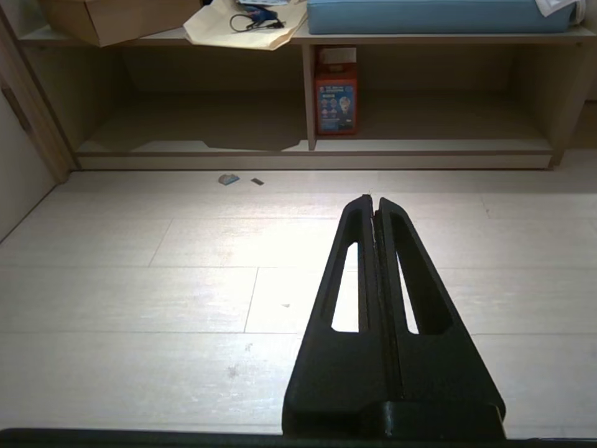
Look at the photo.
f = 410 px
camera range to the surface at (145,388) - 0.816 meters
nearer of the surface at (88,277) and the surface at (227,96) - the surface at (88,277)
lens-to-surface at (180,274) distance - 1.047 meters
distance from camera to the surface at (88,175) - 1.425 meters
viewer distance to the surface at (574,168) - 1.282 meters
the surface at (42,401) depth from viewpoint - 0.819 meters
